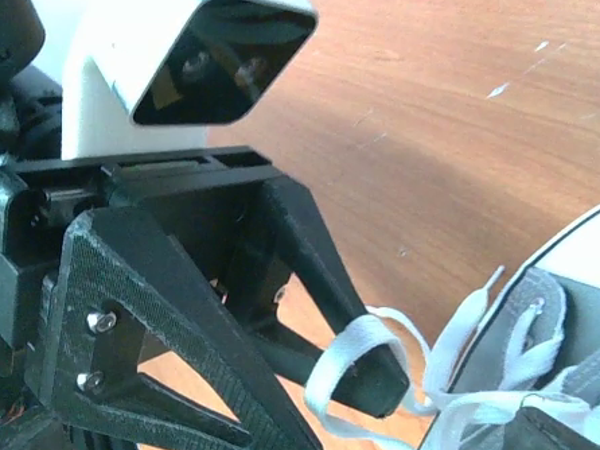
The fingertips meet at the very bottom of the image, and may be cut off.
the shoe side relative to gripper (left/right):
right
